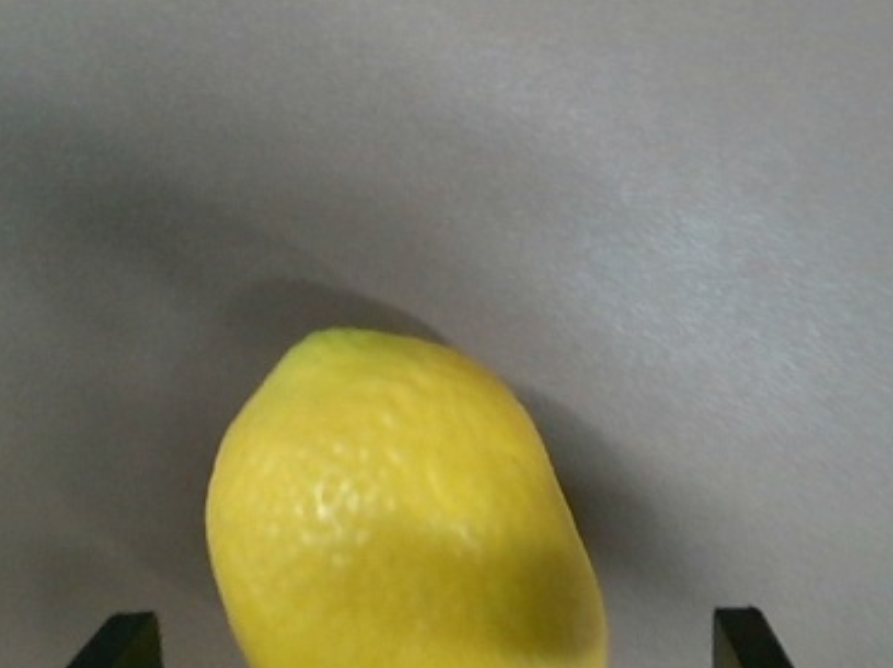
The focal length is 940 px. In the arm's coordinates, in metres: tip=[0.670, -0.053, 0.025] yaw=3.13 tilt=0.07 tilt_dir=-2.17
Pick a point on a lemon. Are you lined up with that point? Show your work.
Lemon: at (407, 582)
Going straight down, the gripper lands at: (440, 623)
Error right in the picture ~ -0.004 m
Error up in the picture ~ 0.016 m
Picture right, in the arm's axes = (cos(yaw), sin(yaw)) = (cos(3.13), sin(3.13)) = (-1.000, 0.012)
Picture up, in the arm's axes = (-sin(yaw), cos(yaw)) = (-0.012, -1.000)
Move = error right * picture right + error up * picture up = -0.004 * (-1.000, 0.012) + 0.016 * (-0.012, -1.000) = (0.004, -0.016) m
Goal = tip + move = (0.670, -0.053) + (0.004, -0.016) = (0.674, -0.069) m
Length of the move = sqrt(0.004**2 + (-0.016)**2) = 0.016 m
Lined up (within 0.02 m)? 0.016 < 0.02, so yes
